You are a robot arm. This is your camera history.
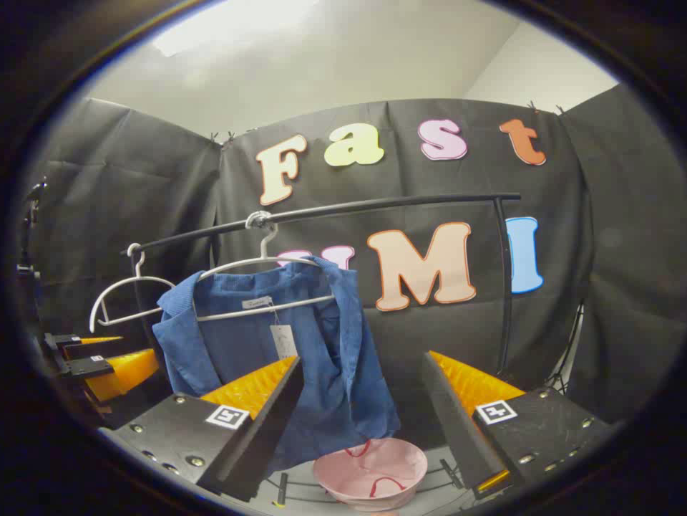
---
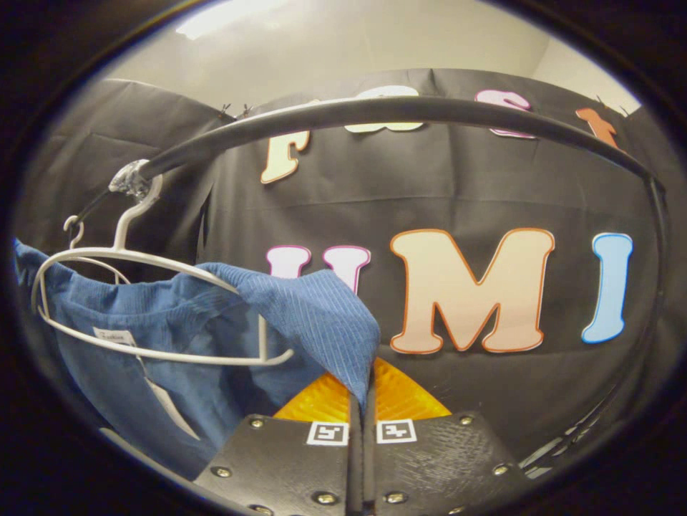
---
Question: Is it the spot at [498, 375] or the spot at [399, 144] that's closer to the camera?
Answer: the spot at [498, 375]

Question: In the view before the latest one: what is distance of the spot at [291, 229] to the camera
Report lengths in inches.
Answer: 35.8 inches

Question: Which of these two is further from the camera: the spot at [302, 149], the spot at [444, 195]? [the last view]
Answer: the spot at [302, 149]

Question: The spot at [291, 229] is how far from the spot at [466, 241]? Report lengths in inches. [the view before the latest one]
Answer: 26.4 inches

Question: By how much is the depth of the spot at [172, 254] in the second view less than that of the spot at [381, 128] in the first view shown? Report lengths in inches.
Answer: 6.0 inches

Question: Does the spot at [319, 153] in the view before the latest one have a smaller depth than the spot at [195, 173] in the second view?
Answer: no

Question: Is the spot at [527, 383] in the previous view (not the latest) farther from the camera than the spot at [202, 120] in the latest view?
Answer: no

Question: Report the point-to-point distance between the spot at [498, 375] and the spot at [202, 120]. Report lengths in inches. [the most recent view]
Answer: 56.2 inches

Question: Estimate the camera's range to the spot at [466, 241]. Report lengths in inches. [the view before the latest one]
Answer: 27.2 inches

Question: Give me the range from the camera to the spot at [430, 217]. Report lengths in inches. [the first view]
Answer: 28.7 inches

